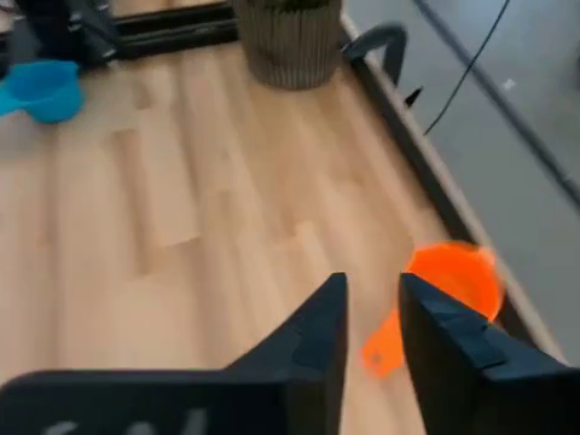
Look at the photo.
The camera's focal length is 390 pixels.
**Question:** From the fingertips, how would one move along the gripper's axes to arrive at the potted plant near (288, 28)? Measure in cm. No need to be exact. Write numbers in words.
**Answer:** Left seven centimetres, up ten centimetres and forward forty centimetres.

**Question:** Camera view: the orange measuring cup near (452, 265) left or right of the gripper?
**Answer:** Right.

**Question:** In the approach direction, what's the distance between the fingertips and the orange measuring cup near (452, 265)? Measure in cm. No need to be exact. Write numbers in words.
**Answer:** Twenty-three centimetres.

